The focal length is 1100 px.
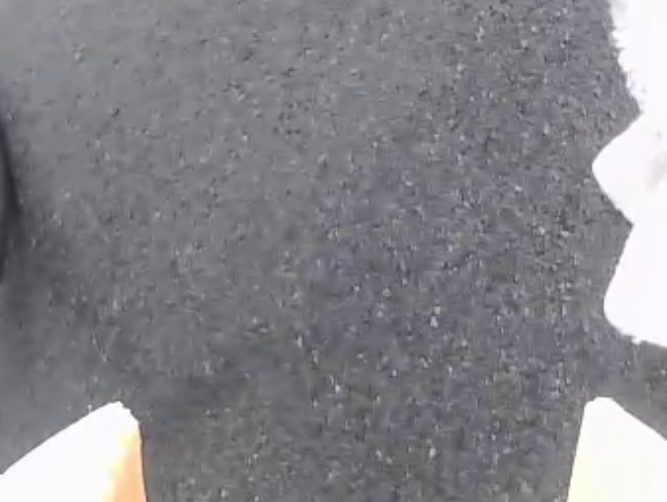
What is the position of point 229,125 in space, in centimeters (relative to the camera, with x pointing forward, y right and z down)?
(29.5, -2.8, -3.4)

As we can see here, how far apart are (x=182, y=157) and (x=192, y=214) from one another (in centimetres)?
1.8

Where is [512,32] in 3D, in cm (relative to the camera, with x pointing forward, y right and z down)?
(24.7, 4.1, -5.1)

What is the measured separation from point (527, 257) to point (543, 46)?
0.049 meters

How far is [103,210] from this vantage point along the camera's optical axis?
1.042 feet

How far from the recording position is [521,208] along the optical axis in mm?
235

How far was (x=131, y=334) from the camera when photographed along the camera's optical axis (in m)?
0.299

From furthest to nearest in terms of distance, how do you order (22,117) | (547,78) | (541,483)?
1. (22,117)
2. (547,78)
3. (541,483)

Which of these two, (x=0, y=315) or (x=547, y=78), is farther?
(x=0, y=315)

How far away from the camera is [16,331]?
33.1 centimetres

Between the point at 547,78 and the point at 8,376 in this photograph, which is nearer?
the point at 547,78

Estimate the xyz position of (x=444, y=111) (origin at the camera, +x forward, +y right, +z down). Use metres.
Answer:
(0.254, 0.026, -0.033)

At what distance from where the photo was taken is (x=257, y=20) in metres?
0.298

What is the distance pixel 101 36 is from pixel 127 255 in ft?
0.260

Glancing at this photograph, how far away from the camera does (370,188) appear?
261 mm

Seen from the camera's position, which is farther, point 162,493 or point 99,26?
point 99,26

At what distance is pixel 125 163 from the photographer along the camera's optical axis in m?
0.317

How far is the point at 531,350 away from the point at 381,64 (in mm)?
85

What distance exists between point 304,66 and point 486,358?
0.317ft

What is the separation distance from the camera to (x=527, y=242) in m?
0.232

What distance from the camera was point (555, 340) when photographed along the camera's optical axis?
223mm

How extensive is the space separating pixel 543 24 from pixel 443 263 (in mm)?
60

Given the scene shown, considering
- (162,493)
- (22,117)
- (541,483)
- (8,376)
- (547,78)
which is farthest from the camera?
(22,117)
